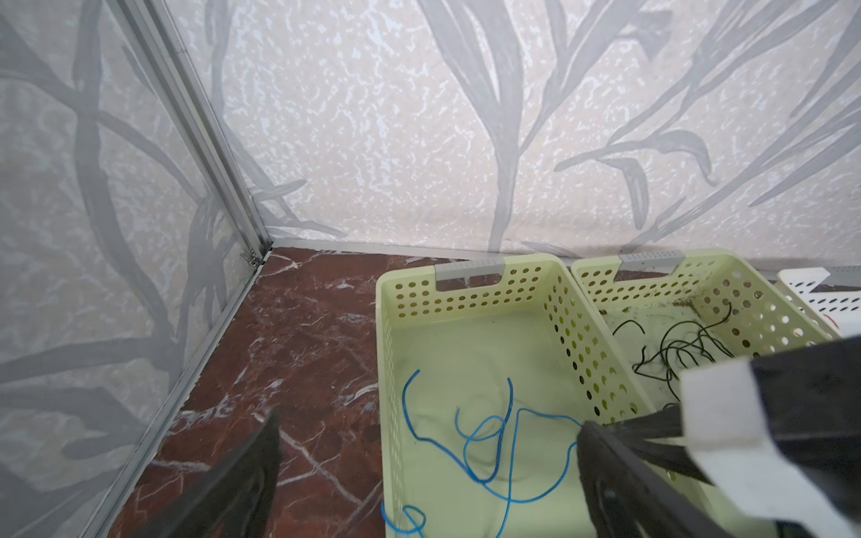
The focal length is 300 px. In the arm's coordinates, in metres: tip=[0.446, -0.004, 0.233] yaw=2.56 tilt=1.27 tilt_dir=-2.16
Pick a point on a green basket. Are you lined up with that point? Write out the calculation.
Green basket: pixel (524, 329)
Going straight down, the gripper lands at: (420, 535)
Offset right in the image ≈ 0.125 m
Offset up in the image ≈ 0.184 m
Image right, in the arm's axes = (cos(yaw), sin(yaw)) = (cos(2.56), sin(2.56)) = (-0.836, 0.549)
Image up, in the arm's axes = (-sin(yaw), cos(yaw)) = (-0.549, -0.836)
Move = offset right × image right + offset up × image up = 0.125 × (-0.836, 0.549) + 0.184 × (-0.549, -0.836) = (-0.206, -0.085) m
Target = tip + move = (0.446, -0.004) + (-0.206, -0.085) = (0.240, -0.089) m
Length of the move = √((-0.206)² + (-0.085)²) = 0.223 m
Lined up (within 0.02 m)? 0.223 ≥ 0.02, so no
